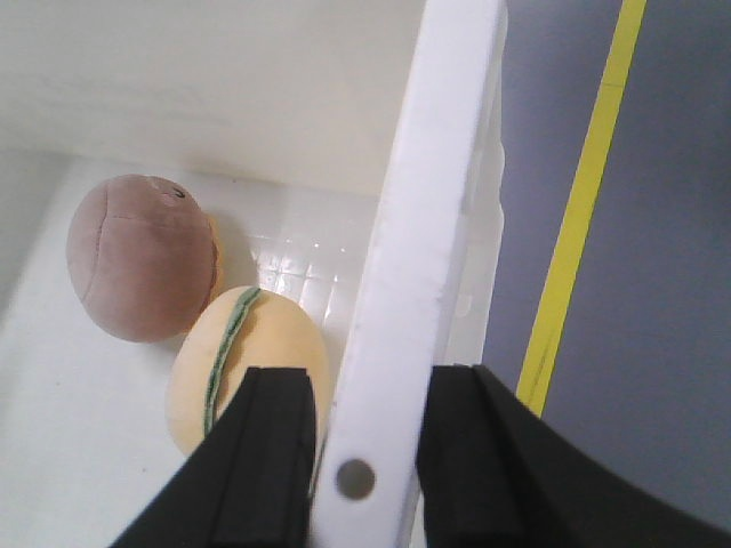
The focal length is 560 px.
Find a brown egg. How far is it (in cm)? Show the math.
Pixel: (141, 246)
Edge pixels: (121, 176), (162, 338)
Apparent size = sqrt((162 - 121)**2 + (338 - 176)**2) = 167 px
Physical size ~ 9.2 cm
Depth = focal length * physical size / apparent size = 560 * 9.2 / 167 = 30.9 cm
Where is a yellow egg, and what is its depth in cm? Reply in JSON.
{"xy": [278, 336], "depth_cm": 27.1}
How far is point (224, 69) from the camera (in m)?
0.270
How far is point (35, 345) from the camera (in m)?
0.370
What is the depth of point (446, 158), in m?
0.110
